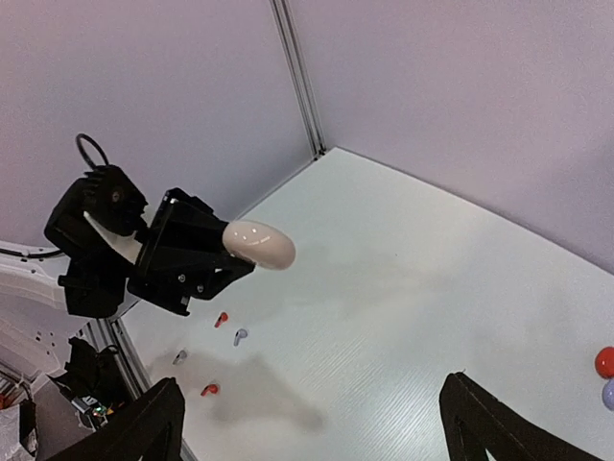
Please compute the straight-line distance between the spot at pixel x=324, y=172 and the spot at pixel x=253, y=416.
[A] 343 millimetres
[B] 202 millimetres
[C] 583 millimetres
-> C
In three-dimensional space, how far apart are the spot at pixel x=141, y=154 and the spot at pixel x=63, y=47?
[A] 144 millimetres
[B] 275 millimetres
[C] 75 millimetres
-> B
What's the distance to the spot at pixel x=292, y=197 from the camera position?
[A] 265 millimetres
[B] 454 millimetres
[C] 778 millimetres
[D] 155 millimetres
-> C
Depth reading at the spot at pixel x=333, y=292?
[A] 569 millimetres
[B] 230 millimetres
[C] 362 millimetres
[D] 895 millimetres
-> A
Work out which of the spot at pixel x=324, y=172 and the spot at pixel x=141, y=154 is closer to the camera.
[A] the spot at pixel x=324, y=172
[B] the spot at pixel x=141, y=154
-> B
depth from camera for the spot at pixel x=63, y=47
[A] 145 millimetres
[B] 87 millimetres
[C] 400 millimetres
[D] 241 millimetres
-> C
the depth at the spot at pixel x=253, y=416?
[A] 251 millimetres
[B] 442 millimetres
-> B
